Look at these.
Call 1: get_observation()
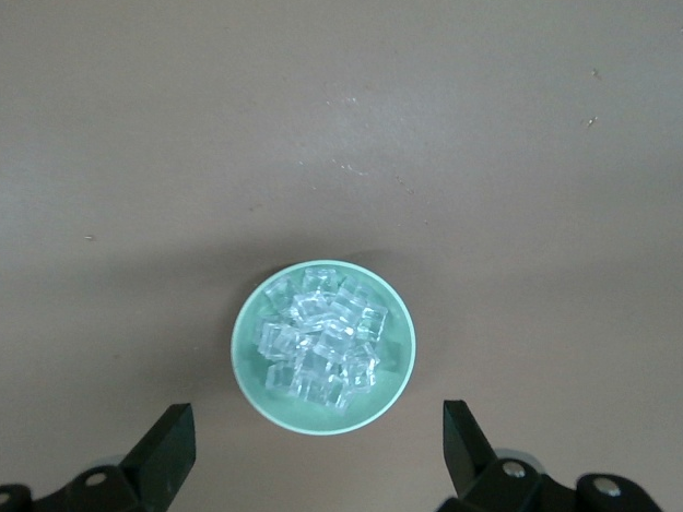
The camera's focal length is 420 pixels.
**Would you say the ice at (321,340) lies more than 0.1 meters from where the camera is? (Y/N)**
Y.

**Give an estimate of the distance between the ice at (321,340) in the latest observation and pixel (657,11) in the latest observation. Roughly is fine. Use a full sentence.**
Measured point to point, the ice at (321,340) in the latest observation and pixel (657,11) in the latest observation are 0.38 meters apart.

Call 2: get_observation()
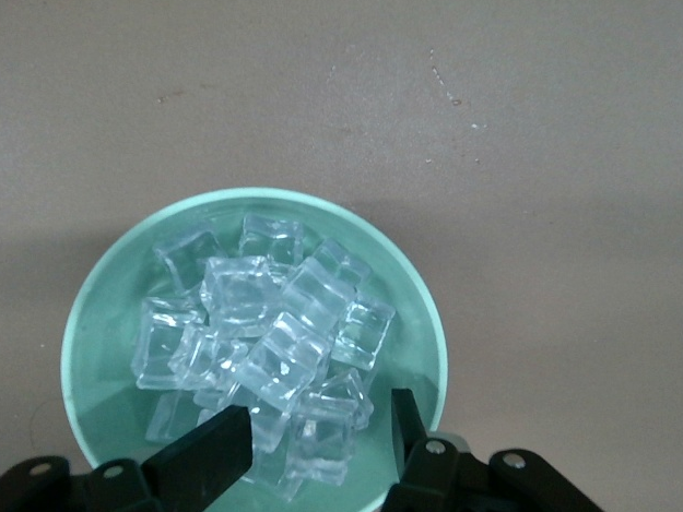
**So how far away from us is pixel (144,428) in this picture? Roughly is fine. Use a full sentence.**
Relative to the camera, pixel (144,428) sits at a depth of 0.17 meters.

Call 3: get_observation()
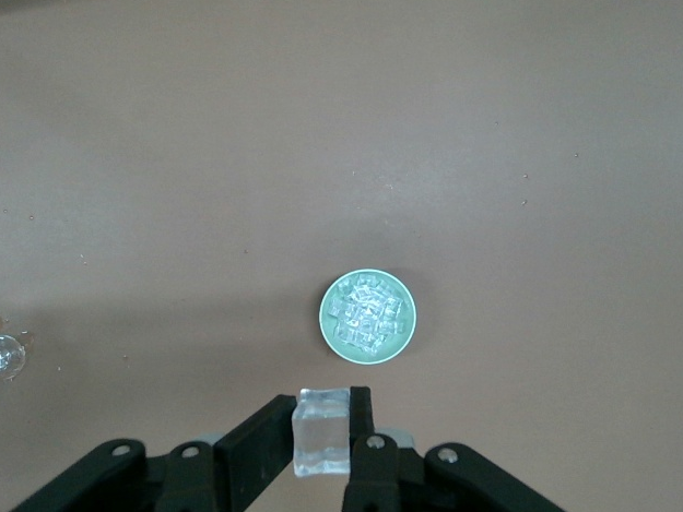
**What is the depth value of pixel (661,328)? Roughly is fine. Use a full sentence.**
The depth at pixel (661,328) is 0.63 meters.

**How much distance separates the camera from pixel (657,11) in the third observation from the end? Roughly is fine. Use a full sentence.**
Relative to the camera, pixel (657,11) in the third observation from the end sits at a depth of 0.34 meters.

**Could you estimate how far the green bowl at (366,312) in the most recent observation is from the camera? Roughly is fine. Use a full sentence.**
The distance from the camera to the green bowl at (366,312) in the most recent observation is 0.60 meters.

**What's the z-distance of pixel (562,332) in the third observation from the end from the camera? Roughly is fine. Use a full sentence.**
The camera is separated from pixel (562,332) in the third observation from the end by 0.38 meters.

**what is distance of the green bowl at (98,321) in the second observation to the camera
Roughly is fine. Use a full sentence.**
Measured from the camera, the green bowl at (98,321) in the second observation is 0.15 meters away.

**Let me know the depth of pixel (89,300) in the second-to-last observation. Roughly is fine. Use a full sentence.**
The range from the camera to pixel (89,300) in the second-to-last observation is 0.14 meters.

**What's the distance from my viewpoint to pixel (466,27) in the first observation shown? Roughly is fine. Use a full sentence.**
Pixel (466,27) in the first observation shown is at a depth of 0.33 meters.

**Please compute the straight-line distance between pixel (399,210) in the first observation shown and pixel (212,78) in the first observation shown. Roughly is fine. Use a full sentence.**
From pixel (399,210) in the first observation shown to pixel (212,78) in the first observation shown it is 0.18 meters.

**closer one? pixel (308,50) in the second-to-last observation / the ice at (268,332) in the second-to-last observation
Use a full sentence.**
Of pixel (308,50) in the second-to-last observation and the ice at (268,332) in the second-to-last observation, the shallower in depth is the ice at (268,332) in the second-to-last observation.

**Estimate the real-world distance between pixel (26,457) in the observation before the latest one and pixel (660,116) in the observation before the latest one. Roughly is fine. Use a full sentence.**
In the real scene, pixel (26,457) in the observation before the latest one and pixel (660,116) in the observation before the latest one are separated by 0.35 meters, point to point.

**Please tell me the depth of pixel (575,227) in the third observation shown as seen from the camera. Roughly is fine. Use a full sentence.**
Pixel (575,227) in the third observation shown sits 0.62 meters from the camera.

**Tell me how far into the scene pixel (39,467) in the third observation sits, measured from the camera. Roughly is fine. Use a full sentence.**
Pixel (39,467) in the third observation lies at roughly 0.67 meters from the camera.

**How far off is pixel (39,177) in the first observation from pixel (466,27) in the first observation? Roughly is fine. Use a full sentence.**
The estimated distance from pixel (39,177) in the first observation to pixel (466,27) in the first observation is 0.35 meters.

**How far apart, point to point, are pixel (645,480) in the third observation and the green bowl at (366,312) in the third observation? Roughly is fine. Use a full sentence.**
The distance of pixel (645,480) in the third observation from the green bowl at (366,312) in the third observation is about 0.52 meters.

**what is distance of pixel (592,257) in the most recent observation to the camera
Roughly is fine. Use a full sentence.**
Seen from the camera, pixel (592,257) in the most recent observation lies at a depth of 0.63 meters.

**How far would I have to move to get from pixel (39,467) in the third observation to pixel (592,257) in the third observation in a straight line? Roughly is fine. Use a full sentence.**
Pixel (39,467) in the third observation and pixel (592,257) in the third observation sit about 0.92 meters from each other.

